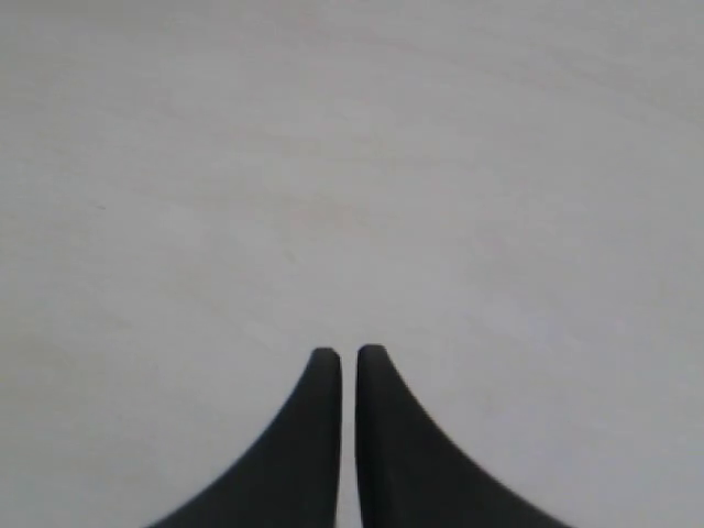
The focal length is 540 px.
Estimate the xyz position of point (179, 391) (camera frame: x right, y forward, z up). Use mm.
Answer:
(-76, 242, -67)

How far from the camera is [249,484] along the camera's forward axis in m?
0.067

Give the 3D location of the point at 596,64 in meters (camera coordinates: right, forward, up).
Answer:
(0.108, 0.240, 0.077)

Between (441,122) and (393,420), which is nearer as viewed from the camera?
(393,420)

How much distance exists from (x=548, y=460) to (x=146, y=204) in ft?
0.688

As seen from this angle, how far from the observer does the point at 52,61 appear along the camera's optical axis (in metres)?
0.283

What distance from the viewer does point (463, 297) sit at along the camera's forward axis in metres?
0.232

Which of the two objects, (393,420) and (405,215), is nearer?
(393,420)

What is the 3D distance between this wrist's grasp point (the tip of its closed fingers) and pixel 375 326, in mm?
116

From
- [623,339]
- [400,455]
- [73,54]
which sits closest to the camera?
[400,455]

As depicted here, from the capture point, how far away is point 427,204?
0.241 meters

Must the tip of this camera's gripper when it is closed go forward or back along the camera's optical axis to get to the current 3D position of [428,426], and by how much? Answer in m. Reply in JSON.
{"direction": "back", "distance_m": 0.036}

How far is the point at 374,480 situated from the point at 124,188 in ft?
0.754

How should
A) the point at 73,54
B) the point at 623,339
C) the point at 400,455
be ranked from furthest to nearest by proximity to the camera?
1. the point at 73,54
2. the point at 623,339
3. the point at 400,455

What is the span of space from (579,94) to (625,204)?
2.05 inches

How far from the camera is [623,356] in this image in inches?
8.67

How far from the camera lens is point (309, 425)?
0.083 m

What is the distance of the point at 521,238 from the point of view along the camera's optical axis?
233 mm

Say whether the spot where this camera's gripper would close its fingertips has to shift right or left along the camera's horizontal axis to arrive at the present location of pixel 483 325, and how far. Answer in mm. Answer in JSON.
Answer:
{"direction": "right", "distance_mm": 57}

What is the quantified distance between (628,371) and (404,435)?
6.85 inches

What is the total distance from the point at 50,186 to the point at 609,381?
0.270m

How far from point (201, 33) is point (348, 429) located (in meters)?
0.231

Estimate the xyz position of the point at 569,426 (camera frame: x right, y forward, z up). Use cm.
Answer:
(8.8, 22.0, -7.5)

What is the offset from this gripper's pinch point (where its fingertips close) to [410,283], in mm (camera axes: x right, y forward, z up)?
(27, 116, 13)

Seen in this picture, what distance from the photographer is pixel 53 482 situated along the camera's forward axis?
243 millimetres

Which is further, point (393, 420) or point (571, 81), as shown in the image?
point (571, 81)

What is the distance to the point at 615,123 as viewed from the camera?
23.4 centimetres
